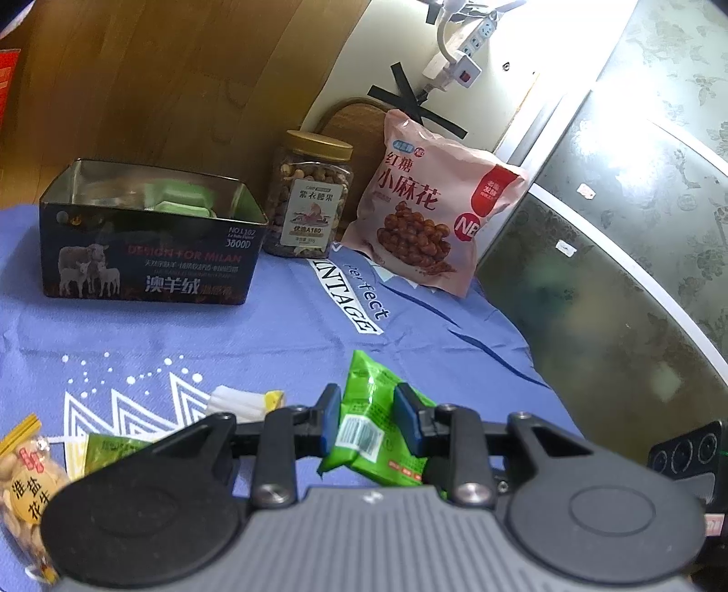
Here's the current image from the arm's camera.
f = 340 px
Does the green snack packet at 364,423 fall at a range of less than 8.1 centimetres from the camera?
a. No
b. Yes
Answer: a
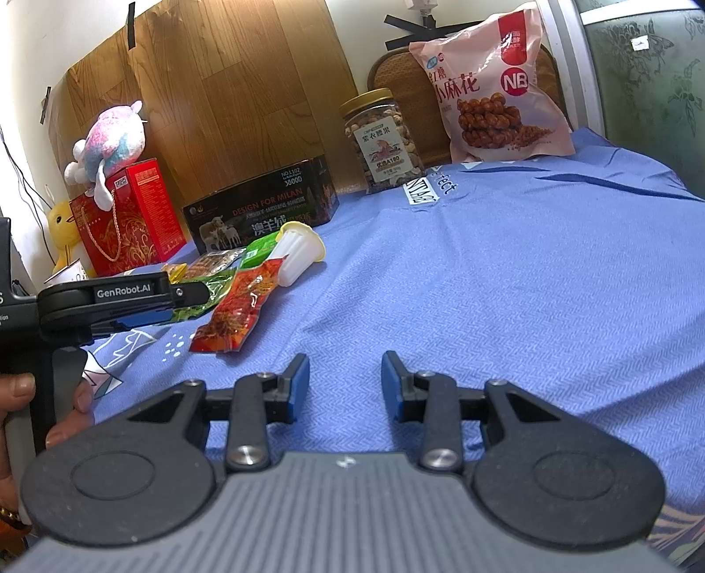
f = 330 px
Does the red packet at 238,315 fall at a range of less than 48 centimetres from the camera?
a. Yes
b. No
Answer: a
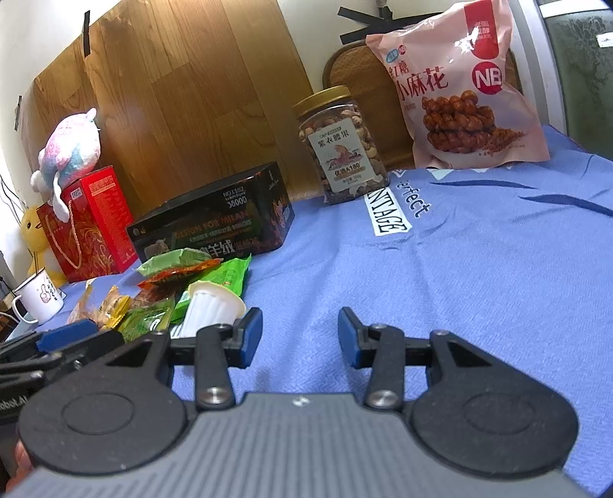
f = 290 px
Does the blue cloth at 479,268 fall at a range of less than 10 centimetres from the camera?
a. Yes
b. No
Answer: b
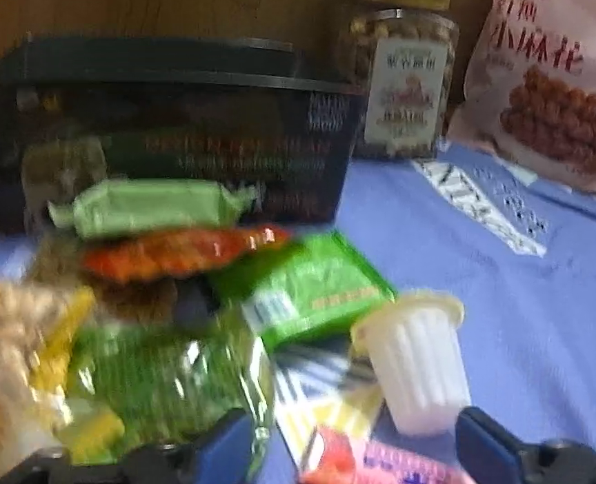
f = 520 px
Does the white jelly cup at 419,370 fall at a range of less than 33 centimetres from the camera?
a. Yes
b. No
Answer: a
